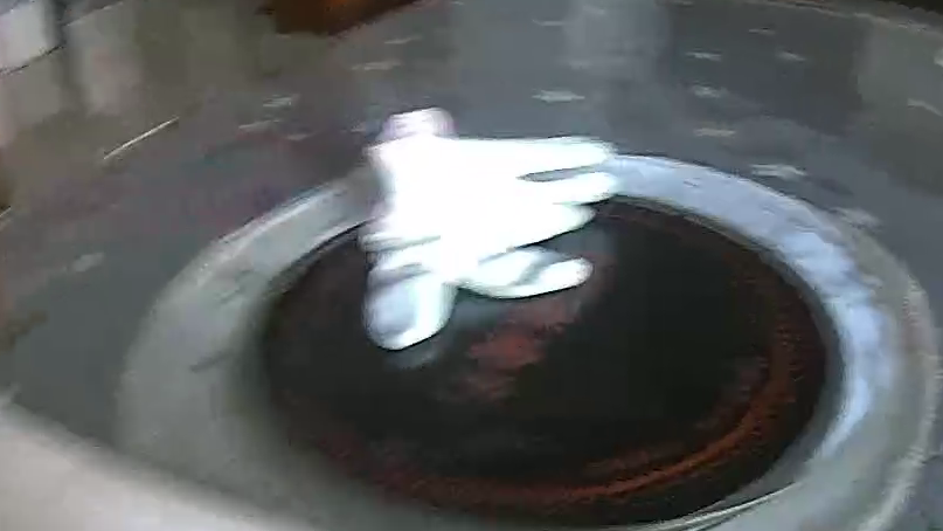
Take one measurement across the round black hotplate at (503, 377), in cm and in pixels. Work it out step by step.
Real span ≈ 21.0 cm
Endpoints: (274, 408), (824, 336)
Span in the image = √((824 - 274)² + (408 - 336)²) = 555 px
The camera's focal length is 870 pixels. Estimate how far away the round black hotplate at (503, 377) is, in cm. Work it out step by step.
Distance from the camera = focal length × real span / span in the image = 870 × 21.0 / 555 = 32.9 cm
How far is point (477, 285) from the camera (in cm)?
35.3
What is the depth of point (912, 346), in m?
0.32
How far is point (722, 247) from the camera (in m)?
0.39
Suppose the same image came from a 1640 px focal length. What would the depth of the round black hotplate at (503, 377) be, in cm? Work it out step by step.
Distance from the camera = focal length × real span / span in the image = 1640 × 21.0 / 555 = 62.1 cm
